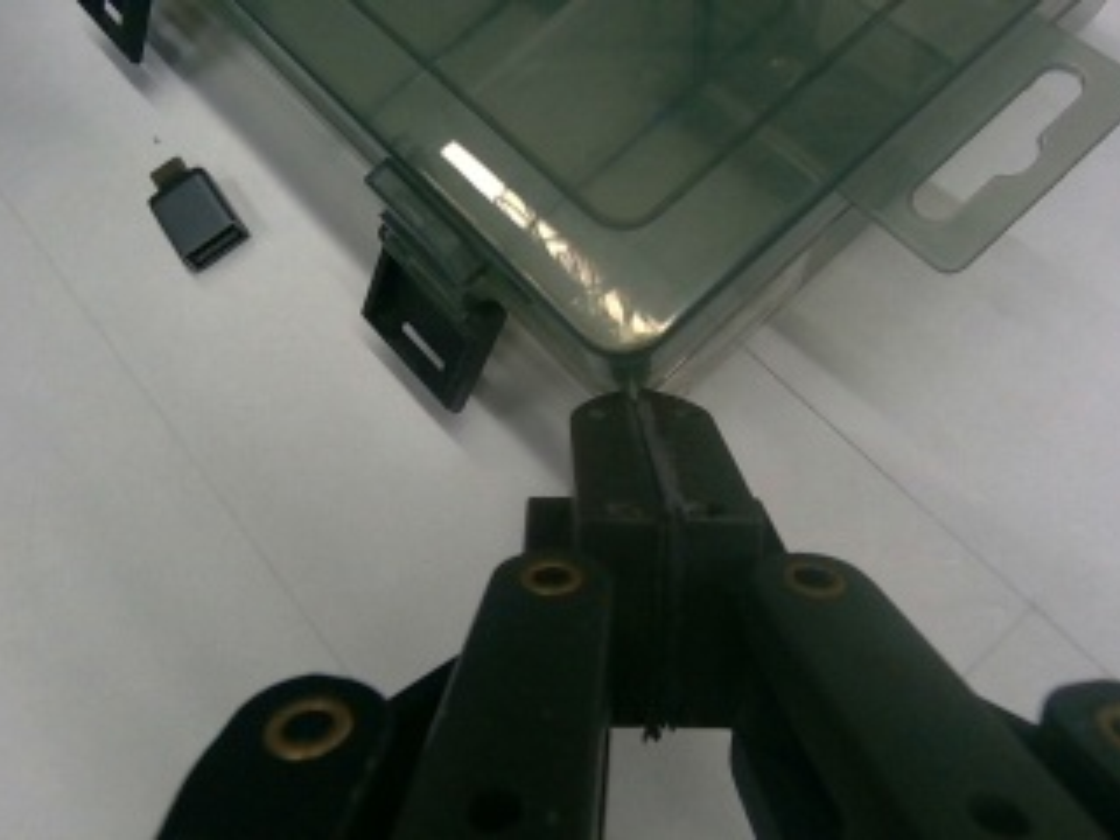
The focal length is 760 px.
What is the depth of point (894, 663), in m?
0.060
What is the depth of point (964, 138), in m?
0.110
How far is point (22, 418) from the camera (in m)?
0.161
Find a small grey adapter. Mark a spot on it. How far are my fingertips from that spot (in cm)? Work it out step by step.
Where the fingertips would meet: pixel (626, 463), depth ≈ 11.2 cm
Small grey adapter: pixel (197, 222), depth ≈ 16.1 cm
Forward = object depth - fingertip depth = 16.1 - 11.2 = 4.9 cm
Right of the fingertips ≈ -8.7 cm
Down from the fingertips ≈ -4.8 cm
Total distance = sqrt(forward^2 + right^2 + down^2) = sqrt(4.9^2 + (-8.7)^2 + (-4.8)^2) = 11.1 cm
